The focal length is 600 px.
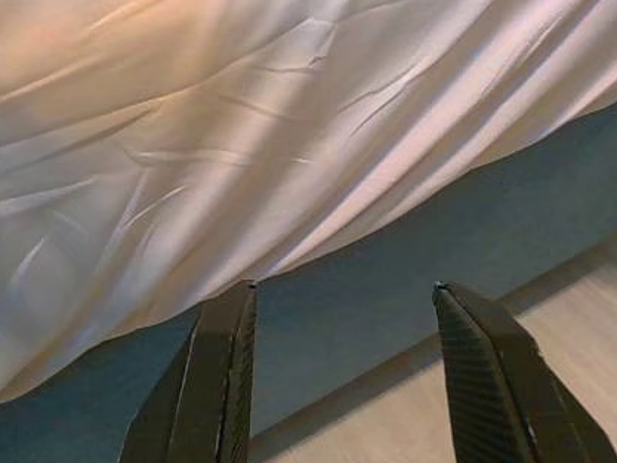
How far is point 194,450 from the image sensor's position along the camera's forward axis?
0.231ft

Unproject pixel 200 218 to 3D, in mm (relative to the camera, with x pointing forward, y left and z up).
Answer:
(295, 53, 7)

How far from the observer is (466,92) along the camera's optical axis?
1.114 ft

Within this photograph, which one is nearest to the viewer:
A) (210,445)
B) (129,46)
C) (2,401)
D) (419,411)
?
(210,445)

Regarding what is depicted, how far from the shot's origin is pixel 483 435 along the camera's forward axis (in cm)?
8.5

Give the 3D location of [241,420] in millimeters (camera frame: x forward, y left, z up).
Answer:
(82, 9, -26)

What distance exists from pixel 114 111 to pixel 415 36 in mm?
154

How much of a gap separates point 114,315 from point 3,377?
0.196 feet

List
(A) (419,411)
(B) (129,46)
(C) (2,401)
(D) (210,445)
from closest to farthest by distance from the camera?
(D) (210,445) < (B) (129,46) < (C) (2,401) < (A) (419,411)

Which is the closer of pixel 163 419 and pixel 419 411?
pixel 163 419

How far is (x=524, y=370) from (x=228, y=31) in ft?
0.686

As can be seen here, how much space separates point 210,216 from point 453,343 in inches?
8.29

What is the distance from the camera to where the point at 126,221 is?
0.273 meters

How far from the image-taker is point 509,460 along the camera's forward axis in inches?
2.97

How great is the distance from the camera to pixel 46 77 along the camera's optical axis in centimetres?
22.3

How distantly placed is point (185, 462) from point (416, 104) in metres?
0.284

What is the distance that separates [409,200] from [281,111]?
118 millimetres

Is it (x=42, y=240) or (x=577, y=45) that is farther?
(x=577, y=45)

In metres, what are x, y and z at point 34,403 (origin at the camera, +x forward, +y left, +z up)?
(0.329, 0.152, -0.095)

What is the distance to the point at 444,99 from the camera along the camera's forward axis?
0.335 metres

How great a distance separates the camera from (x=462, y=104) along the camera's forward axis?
0.342 meters

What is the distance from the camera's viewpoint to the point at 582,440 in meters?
0.073

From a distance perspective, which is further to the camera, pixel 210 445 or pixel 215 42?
pixel 215 42
